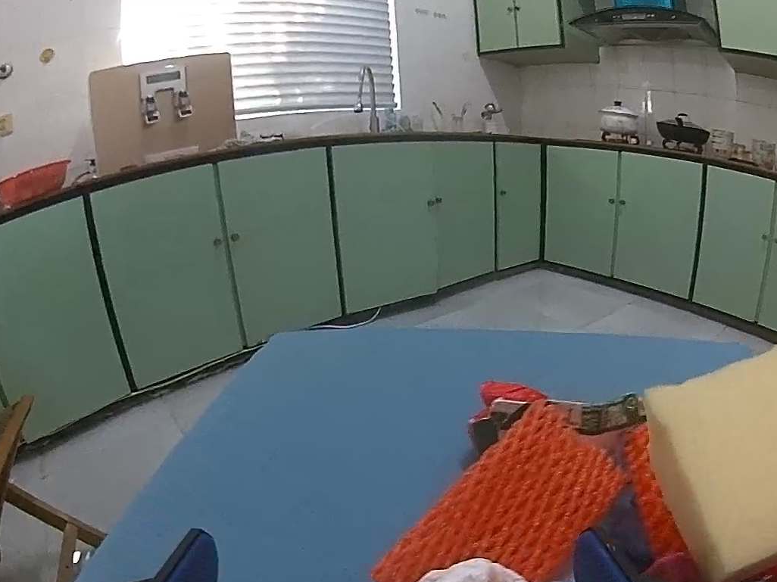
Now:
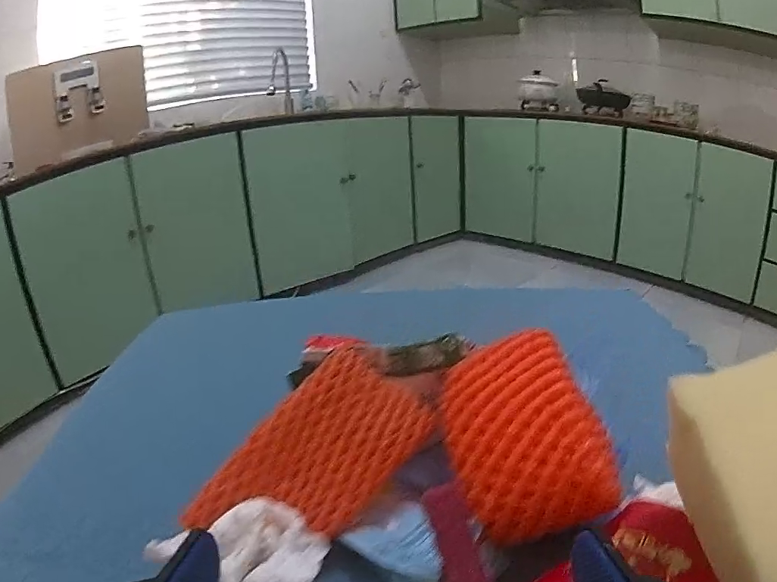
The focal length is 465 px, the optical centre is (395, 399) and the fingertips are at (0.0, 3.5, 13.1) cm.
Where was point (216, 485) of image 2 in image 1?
[416, 538]
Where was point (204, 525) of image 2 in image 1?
[402, 579]
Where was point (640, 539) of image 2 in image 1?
out of view
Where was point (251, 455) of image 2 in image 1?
[454, 510]
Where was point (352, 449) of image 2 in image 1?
[555, 507]
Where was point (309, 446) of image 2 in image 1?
[512, 502]
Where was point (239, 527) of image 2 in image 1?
out of view
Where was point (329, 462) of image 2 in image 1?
[533, 519]
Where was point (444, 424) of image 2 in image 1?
[635, 483]
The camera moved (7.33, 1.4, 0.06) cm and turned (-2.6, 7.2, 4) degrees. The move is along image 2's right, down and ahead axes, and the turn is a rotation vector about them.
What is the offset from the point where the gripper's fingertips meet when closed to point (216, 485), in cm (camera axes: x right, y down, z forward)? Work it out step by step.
Same point in image 1: (416, 538)
Lens distortion: too large to triangulate
Estimated depth ≈ 20.7 cm
Right of the camera ≈ -8.5 cm
Down from the camera ≈ 4.1 cm
From the fingertips = (right, down, depth) - fingertips = (-8.5, 4.1, 20.7) - (0.0, 3.5, 13.1) = (-8.5, 0.6, 7.6) cm
Between the fingers? no
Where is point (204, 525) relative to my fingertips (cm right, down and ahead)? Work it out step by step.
Same point in image 1: (402, 579)
Lens distortion: too large to triangulate
Estimated depth ≈ 20.1 cm
Right of the camera ≈ -9.1 cm
Down from the camera ≈ 6.0 cm
From the fingertips = (right, down, depth) - fingertips = (-9.1, 6.0, 20.1) - (0.0, 3.5, 13.1) = (-9.1, 2.5, 7.0) cm
Between the fingers? no
